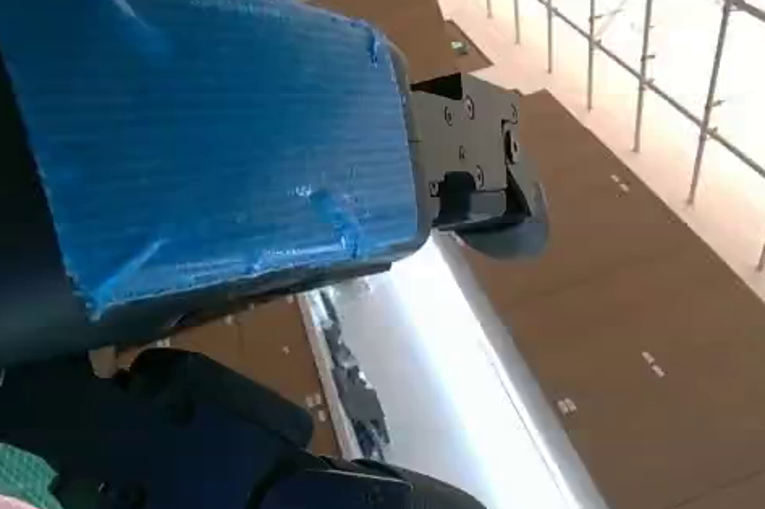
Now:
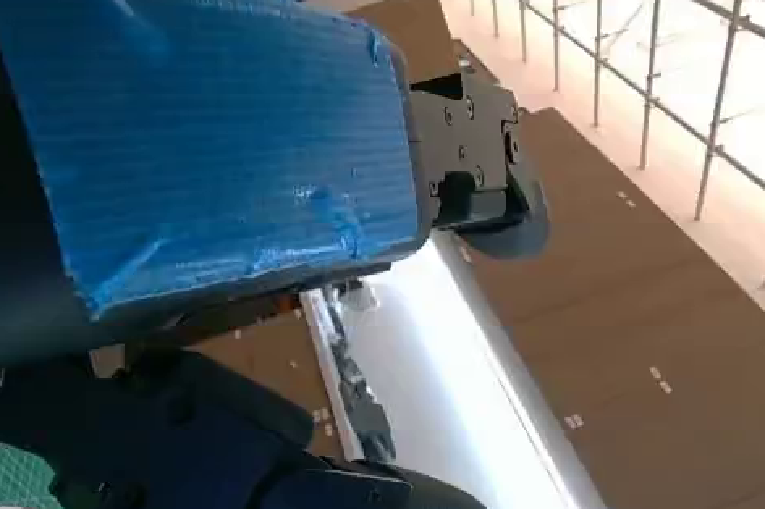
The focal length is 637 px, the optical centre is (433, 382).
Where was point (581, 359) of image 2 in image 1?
[574, 343]
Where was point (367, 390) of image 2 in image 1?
[361, 375]
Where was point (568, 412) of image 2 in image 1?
[560, 397]
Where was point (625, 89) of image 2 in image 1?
[619, 71]
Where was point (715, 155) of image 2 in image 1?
[709, 138]
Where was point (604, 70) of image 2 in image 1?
[597, 51]
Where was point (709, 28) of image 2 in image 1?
[703, 8]
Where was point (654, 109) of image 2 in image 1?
[648, 91]
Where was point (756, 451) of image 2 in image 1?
[747, 435]
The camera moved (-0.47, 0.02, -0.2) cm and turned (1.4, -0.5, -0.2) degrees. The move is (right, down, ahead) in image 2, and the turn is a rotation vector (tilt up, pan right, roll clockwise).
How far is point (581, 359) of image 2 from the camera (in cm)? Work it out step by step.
Match in image 1: (574, 343)
Lens distortion: small
Without the rotation = (574, 343) rotated by (-1.4, 0.5, 0.2) degrees = (580, 359)
Shift in x = 580 − 581 = -1 px, too small to triangulate
Depth by eye ≈ 245.2 cm
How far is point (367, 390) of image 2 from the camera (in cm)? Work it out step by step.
Match in image 1: (361, 375)
Lens distortion: small
Without the rotation = (361, 375) rotated by (-1.4, 0.5, 0.2) degrees = (367, 390)
Shift in x = 367 − 367 = 0 px, too small to triangulate
Depth by eye ≈ 271.9 cm
